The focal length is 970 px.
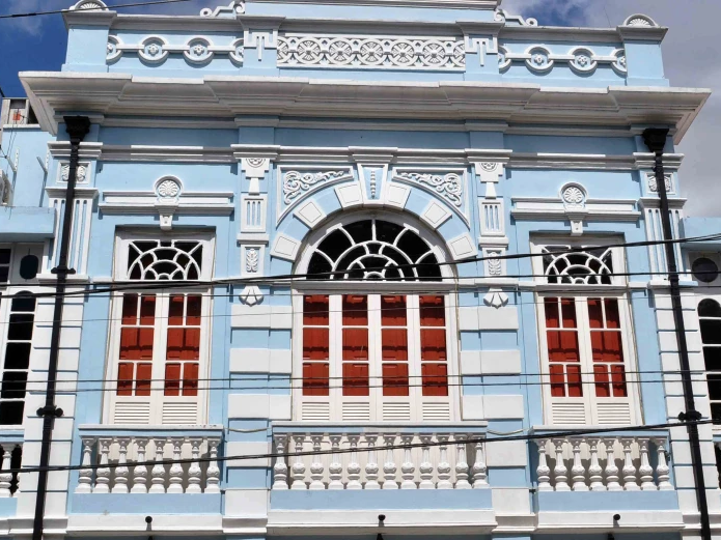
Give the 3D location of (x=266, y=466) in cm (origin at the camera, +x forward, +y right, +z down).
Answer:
(1139, -111, 232)

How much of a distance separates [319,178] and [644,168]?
4.39 m

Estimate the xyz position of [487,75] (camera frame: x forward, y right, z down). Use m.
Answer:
(13.29, 1.74, -2.68)

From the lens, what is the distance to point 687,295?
40.9 feet

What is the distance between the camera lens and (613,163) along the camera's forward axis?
1310 cm

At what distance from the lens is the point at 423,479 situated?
11394 mm

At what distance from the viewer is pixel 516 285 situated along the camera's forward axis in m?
12.3

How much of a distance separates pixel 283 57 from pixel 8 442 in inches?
240

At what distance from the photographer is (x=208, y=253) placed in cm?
1248

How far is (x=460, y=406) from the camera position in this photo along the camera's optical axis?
1195cm

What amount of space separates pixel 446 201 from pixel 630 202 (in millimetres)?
2471

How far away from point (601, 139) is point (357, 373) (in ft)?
15.4

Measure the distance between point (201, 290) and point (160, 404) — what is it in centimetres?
153

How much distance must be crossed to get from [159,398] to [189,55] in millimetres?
4722

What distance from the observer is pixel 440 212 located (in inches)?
499

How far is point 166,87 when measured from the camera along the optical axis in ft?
41.7

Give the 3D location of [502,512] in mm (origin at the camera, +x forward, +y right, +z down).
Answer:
(11397, 1675, 2861)

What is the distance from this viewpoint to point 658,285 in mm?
12446
